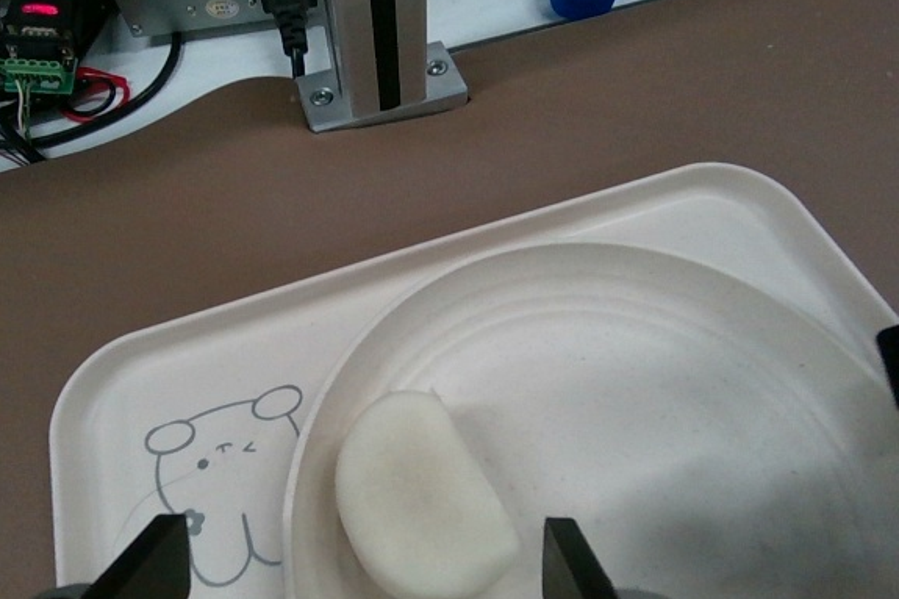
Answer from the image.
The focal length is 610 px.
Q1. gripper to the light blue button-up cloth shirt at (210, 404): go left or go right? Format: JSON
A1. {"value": null}

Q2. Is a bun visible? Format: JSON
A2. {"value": true}

